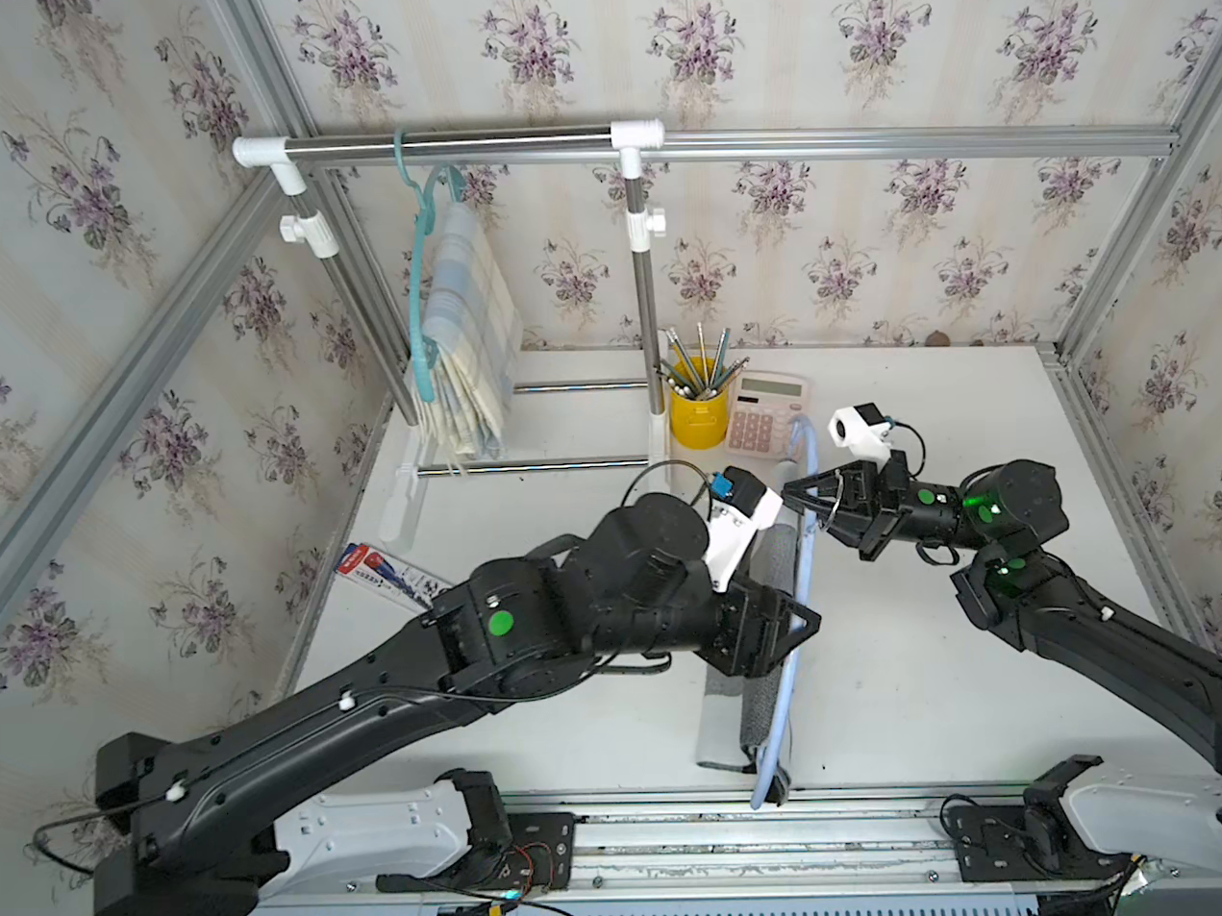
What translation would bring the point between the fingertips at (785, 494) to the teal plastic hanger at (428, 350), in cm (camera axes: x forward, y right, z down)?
13.6, -37.9, -14.4
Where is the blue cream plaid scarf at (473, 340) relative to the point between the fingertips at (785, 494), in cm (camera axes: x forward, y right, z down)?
21.0, -35.5, -16.2
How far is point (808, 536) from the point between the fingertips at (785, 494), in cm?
4.5
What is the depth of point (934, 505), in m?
0.629
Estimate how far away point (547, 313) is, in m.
1.219
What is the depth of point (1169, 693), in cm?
48.4
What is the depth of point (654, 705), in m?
0.843
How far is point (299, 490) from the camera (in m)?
0.978
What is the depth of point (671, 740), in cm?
80.6
